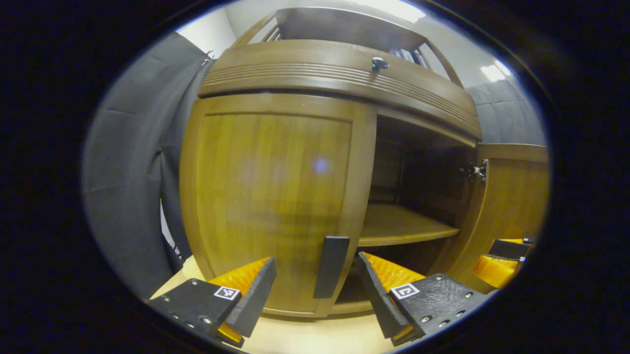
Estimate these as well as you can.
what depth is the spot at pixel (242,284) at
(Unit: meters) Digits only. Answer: 0.082
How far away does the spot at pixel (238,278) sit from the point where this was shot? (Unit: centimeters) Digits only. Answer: 8.9
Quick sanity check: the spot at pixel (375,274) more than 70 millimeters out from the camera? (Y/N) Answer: Y
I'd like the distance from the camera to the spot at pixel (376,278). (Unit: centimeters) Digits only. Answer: 9.0
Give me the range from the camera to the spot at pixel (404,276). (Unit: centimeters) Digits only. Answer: 8.2
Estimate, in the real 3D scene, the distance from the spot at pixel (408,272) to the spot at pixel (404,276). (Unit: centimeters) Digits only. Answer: 0.7
